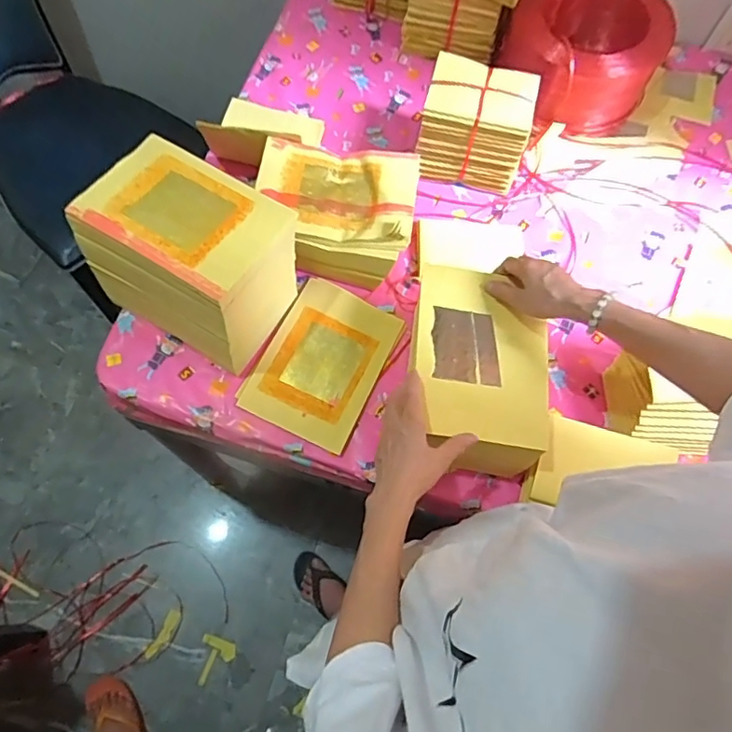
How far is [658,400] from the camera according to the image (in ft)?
2.274

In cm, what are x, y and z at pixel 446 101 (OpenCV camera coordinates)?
(11.9, -40.1, 85.4)

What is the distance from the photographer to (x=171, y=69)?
1.822 m

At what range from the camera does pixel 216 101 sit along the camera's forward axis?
1937 millimetres

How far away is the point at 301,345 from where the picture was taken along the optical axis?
77.6 centimetres

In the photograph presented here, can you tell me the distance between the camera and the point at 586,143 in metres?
0.963

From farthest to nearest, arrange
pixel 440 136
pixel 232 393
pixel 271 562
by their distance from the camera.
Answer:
pixel 271 562 → pixel 440 136 → pixel 232 393

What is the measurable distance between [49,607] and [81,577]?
0.308ft

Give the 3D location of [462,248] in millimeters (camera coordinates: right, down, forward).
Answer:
(151, -184, 880)

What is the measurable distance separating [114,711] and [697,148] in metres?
1.634

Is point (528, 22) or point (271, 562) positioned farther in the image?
point (271, 562)

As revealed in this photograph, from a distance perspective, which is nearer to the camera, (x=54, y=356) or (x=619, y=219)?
(x=619, y=219)

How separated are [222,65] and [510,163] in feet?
4.392

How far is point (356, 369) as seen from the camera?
76.1cm

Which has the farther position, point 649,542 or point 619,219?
point 619,219

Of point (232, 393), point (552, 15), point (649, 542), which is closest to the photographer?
point (649, 542)

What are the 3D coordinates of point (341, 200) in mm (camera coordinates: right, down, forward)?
(-38, -236, 787)

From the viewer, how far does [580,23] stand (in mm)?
1017

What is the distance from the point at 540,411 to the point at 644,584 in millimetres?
430

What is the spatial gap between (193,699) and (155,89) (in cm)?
190.8

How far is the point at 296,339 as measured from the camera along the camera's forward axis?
0.777 meters

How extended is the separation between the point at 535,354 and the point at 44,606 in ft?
4.235

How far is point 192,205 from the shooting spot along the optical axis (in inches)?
26.15
